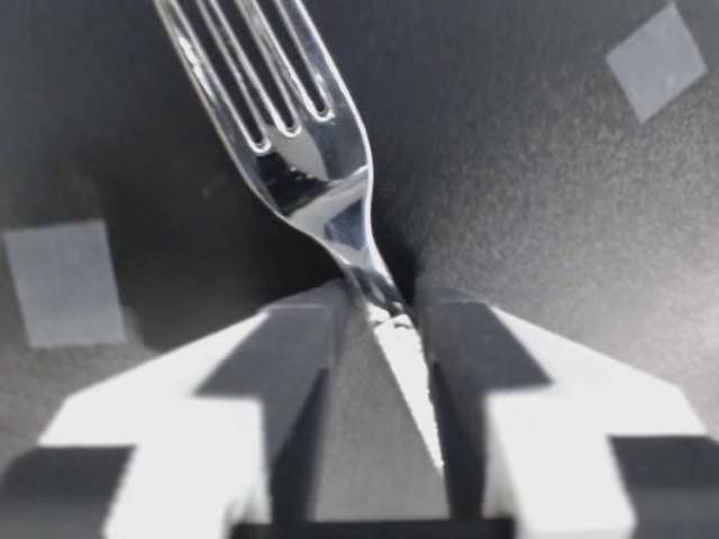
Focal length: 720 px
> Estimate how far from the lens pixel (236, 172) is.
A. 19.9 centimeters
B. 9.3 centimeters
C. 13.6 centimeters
C. 13.6 centimeters
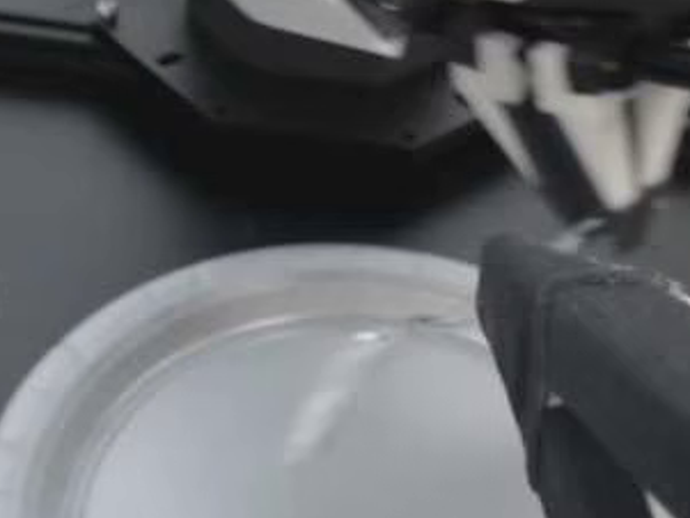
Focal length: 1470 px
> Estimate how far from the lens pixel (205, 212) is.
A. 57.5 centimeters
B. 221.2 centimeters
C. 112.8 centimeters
A. 57.5 centimeters
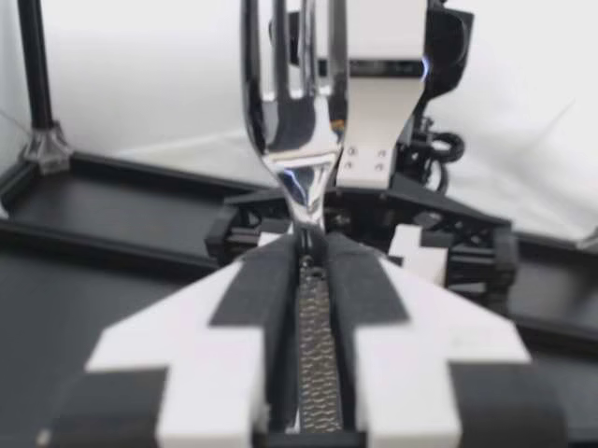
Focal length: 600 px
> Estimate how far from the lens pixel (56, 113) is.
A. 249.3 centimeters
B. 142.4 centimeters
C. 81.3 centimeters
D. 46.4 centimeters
C. 81.3 centimeters
